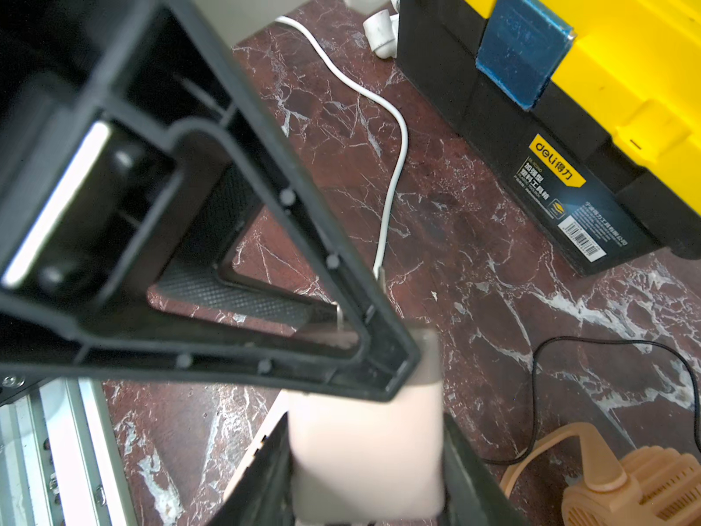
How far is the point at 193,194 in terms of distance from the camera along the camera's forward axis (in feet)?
0.206

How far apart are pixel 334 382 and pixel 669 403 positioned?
344 mm

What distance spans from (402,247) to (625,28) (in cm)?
21.0

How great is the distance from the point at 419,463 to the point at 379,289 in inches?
1.71

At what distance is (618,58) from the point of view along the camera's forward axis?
16.6 cm

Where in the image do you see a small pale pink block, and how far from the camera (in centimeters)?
(364, 428), 7.5 centimeters

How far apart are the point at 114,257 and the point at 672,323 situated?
41.2 cm

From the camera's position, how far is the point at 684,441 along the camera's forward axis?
0.235 metres

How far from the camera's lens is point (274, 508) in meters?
0.071

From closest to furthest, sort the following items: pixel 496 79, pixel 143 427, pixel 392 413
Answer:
pixel 392 413
pixel 496 79
pixel 143 427

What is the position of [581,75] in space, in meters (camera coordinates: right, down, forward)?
(0.149, -0.112, 0.180)

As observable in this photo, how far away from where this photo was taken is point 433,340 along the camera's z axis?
0.077 m

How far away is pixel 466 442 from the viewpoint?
0.078 meters

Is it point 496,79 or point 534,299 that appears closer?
point 496,79

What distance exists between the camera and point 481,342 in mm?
270

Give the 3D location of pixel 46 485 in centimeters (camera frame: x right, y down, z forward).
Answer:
(-24.5, 16.8, 25.4)

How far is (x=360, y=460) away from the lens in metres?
0.075

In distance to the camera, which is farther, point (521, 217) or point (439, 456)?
point (521, 217)
